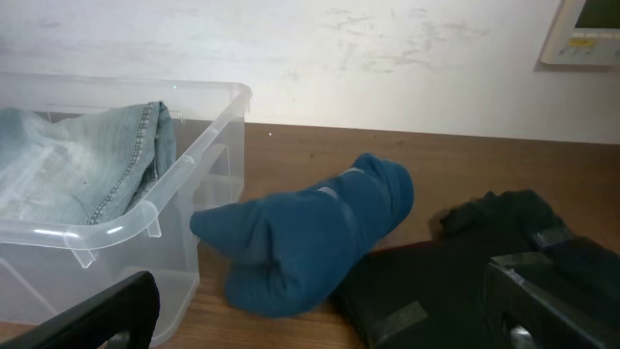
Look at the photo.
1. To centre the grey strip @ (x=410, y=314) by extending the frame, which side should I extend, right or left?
Right.
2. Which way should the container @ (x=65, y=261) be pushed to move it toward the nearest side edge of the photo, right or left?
Left.
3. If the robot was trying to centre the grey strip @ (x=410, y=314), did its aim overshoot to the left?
Yes.
